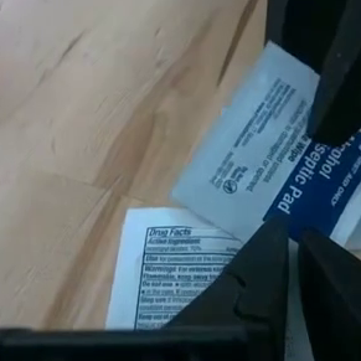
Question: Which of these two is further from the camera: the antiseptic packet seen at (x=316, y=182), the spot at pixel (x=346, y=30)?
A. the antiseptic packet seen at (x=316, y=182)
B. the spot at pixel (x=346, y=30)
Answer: A. the antiseptic packet seen at (x=316, y=182)

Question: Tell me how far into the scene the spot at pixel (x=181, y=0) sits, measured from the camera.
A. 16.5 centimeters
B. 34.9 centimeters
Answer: A. 16.5 centimeters

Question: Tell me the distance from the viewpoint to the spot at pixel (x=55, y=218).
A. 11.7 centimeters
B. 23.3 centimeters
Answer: A. 11.7 centimeters

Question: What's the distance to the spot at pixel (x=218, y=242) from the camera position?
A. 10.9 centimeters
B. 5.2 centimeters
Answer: A. 10.9 centimeters

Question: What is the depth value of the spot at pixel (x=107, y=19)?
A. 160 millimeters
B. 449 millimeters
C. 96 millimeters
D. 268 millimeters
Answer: A. 160 millimeters

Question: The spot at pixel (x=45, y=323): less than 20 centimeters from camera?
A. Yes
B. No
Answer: A. Yes

